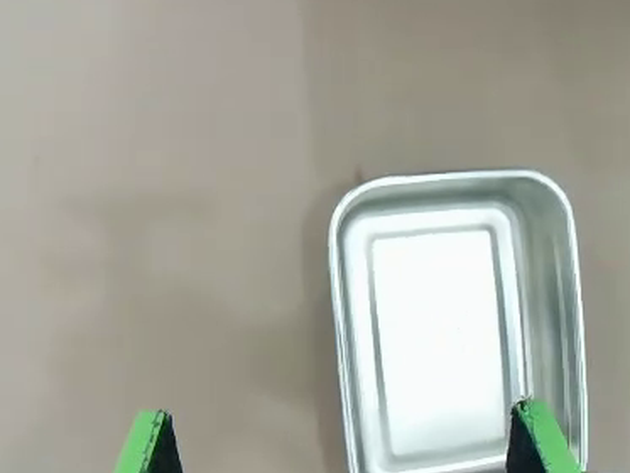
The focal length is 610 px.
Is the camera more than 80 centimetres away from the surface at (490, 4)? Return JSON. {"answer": false}
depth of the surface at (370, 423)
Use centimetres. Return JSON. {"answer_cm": 34.7}
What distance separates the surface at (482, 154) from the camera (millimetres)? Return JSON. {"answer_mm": 354}
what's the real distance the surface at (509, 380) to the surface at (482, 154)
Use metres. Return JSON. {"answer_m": 0.138}
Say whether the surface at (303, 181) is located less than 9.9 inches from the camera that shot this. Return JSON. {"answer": false}
